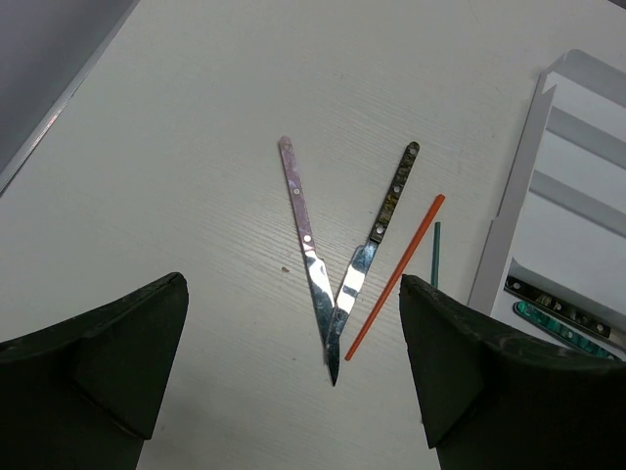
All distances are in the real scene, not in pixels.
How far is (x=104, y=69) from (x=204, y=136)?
0.393 feet

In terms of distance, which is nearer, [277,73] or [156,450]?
[156,450]

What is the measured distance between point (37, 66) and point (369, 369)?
418 millimetres

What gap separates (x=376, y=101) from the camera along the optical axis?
405 millimetres

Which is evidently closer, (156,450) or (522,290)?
(156,450)

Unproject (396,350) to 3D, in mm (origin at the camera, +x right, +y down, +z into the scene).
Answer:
(84, 103, 354)

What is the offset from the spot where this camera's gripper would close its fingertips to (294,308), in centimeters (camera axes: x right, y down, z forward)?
(-0.4, 4.7, 19.9)

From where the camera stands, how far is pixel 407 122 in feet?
1.329

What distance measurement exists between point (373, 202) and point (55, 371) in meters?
0.334

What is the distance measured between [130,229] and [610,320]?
46.7 centimetres

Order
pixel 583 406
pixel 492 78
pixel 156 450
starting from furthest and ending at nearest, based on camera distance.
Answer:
pixel 492 78 → pixel 156 450 → pixel 583 406

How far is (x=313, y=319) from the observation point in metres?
0.349

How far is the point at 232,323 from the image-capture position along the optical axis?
338 mm

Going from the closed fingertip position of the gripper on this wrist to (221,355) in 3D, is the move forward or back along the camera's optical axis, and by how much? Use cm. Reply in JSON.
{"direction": "forward", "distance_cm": 18.2}

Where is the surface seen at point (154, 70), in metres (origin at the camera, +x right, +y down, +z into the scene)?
(-0.150, -0.166, 0.377)

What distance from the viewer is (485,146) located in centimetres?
41.3

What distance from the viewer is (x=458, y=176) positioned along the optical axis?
0.400 meters

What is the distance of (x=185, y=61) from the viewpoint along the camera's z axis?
0.384 meters

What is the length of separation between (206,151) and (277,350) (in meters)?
0.197

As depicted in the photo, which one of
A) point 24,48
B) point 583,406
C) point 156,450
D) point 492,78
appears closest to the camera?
point 583,406

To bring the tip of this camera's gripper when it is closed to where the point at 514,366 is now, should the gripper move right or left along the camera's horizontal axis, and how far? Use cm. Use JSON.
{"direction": "right", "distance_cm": 4.2}

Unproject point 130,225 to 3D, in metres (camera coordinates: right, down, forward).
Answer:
(-0.157, -0.012, 0.343)

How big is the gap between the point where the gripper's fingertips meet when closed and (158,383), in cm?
5.8

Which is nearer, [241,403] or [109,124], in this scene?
[241,403]

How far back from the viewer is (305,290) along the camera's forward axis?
1.158ft

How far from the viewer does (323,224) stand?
14.51 inches

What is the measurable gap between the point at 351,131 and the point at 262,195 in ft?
0.376
